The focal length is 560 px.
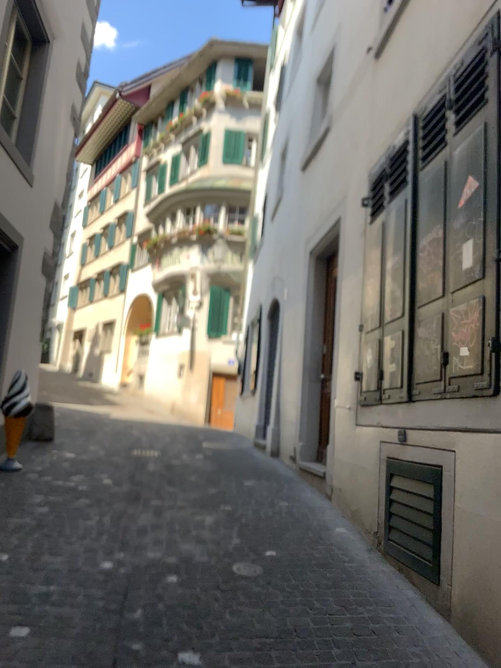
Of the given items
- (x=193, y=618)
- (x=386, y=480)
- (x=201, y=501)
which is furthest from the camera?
(x=201, y=501)

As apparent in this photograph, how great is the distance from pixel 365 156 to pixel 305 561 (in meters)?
3.40

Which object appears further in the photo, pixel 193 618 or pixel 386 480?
pixel 386 480

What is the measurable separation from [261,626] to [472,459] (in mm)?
1318

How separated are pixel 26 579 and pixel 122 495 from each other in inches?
70.1

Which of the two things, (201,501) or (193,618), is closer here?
(193,618)

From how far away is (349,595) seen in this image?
310cm

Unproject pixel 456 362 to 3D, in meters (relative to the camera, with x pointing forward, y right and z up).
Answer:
(3.00, 1.10, -0.16)

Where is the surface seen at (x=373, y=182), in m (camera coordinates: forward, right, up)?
(4.69, 1.02, 1.25)

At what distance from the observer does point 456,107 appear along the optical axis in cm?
327

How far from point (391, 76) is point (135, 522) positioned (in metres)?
4.03

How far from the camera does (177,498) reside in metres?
4.86

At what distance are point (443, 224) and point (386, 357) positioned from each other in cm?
114

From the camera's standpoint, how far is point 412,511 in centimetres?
343

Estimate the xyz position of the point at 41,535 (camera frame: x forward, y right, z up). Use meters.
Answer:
(3.68, -1.38, -1.34)

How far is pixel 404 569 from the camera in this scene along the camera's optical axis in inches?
134

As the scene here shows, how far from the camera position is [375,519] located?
3.99 meters

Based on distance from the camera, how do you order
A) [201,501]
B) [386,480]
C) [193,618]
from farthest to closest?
[201,501], [386,480], [193,618]

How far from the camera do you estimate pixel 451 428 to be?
3023 mm

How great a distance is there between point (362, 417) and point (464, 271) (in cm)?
181

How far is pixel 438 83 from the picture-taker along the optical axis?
3.62 m

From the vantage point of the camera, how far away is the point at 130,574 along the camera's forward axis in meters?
3.23
